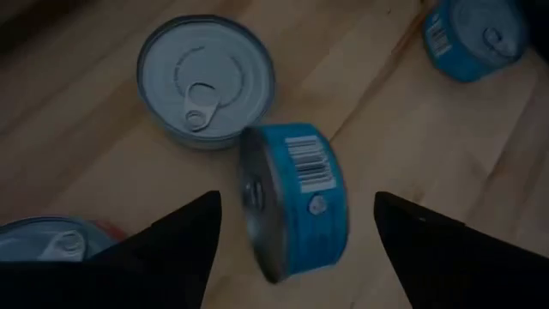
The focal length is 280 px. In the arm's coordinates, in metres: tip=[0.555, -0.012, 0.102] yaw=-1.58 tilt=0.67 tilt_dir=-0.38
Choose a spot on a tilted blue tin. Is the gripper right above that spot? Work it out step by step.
Tilted blue tin: at (295, 202)
Going straight down, the gripper lands at: (295, 207)
Error right in the picture ≈ 0.000 m
Error up in the picture ≈ 0.002 m
Picture right, in the arm's axes = (cos(yaw), sin(yaw)) = (cos(-1.58), sin(-1.58)) = (-0.009, -1.000)
Picture up, in the arm's axes = (-sin(yaw), cos(yaw)) = (1.000, -0.009)
Move = error right × picture right + error up × picture up = 0.000 × (-0.009, -1.000) + 0.002 × (1.000, -0.009) = (0.002, 0.000) m
Target = tip + move = (0.555, -0.012) + (0.002, 0.000) = (0.557, -0.012) m
Length of the move = √(0.002² + 0.000²) = 0.002 m
Lined up (within 0.02 m)? 0.002 < 0.02, so yes
